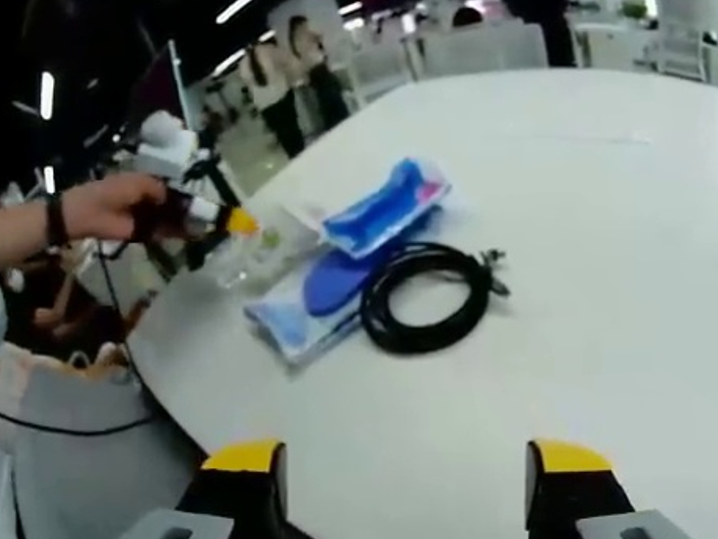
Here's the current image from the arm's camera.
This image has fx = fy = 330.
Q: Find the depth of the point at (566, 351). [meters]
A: 0.19 meters
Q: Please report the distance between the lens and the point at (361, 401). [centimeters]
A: 23 centimeters
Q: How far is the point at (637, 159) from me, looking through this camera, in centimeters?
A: 31 centimeters
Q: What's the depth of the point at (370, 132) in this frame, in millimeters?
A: 721 millimeters
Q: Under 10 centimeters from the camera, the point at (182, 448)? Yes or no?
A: no
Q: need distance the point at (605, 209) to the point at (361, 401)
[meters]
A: 0.31 meters
